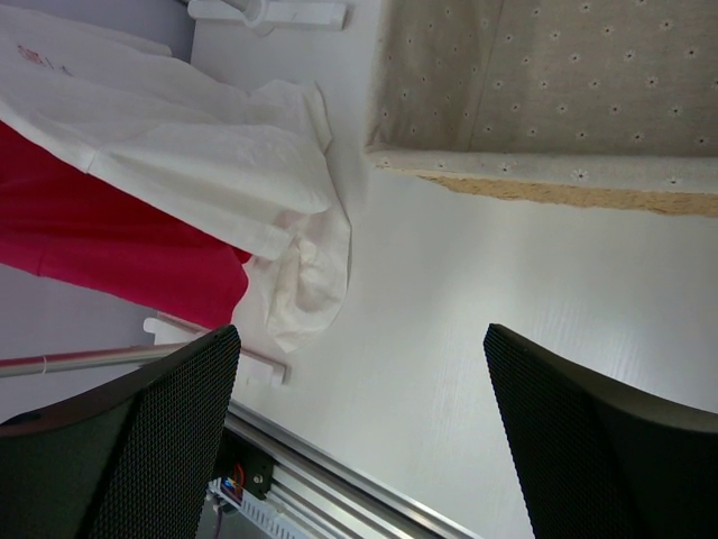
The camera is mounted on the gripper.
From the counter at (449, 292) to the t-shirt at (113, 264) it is 13.7 inches.
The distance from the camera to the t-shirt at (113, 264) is 16.2 inches.
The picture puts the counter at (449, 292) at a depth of 19.9 inches.
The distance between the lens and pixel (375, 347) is 22.1 inches.
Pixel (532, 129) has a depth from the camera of 17.6 inches.
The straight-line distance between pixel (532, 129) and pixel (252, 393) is 21.4 inches.
